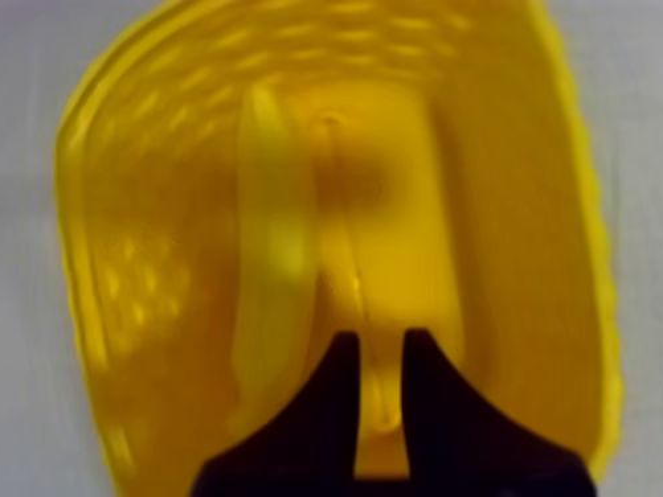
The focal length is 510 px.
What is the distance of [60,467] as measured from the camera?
0.962 feet

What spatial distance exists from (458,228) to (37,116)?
0.944ft

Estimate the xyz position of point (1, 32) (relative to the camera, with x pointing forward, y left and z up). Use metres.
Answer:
(0.317, 0.265, 0.170)

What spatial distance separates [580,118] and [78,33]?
0.328 m

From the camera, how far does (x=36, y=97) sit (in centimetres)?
30.8

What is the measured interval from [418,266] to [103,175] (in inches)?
5.89

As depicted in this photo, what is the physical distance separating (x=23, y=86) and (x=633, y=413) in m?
0.450

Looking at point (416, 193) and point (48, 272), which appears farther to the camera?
point (48, 272)

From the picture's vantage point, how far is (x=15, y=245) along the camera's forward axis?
12.09 inches

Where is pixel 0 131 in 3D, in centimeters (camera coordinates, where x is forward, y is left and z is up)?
(31.3, 24.6, 8.6)

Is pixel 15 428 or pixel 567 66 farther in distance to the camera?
pixel 15 428

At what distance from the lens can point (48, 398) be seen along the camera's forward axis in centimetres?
29.7

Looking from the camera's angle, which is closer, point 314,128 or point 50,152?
point 314,128

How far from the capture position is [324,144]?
24.4 centimetres

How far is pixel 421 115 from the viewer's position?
0.764 feet

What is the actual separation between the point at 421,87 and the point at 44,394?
30.2 cm

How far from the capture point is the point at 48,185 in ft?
0.994

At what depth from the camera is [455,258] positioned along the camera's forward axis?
0.774 feet

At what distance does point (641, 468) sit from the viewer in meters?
0.231

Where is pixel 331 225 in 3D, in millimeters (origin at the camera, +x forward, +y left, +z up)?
(246, 0, 11)
